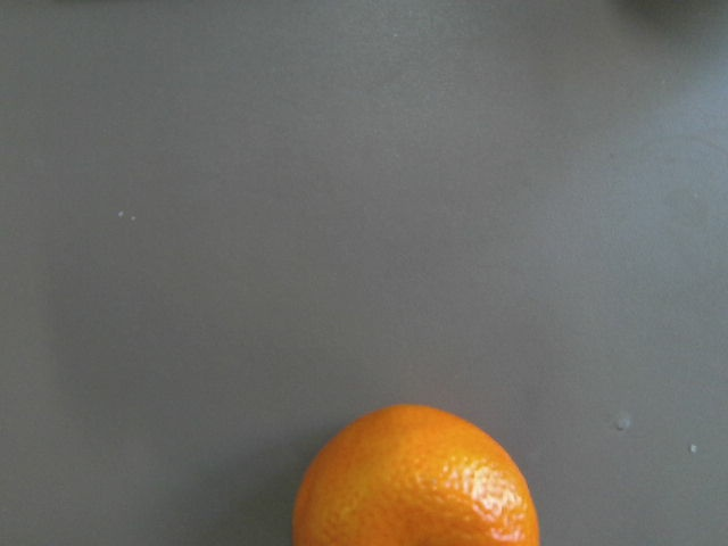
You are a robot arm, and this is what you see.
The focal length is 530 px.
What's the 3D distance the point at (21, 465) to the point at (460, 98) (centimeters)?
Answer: Straight line: 21.6 cm.
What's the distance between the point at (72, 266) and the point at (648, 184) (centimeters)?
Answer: They're about 22.5 cm apart.
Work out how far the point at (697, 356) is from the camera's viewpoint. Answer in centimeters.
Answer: 20.0 cm from the camera.
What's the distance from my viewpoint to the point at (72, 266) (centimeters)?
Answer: 20.0 cm.
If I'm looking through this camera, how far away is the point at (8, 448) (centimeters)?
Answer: 19.2 cm or so.
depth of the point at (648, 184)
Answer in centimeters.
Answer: I'd say 20.7 cm.
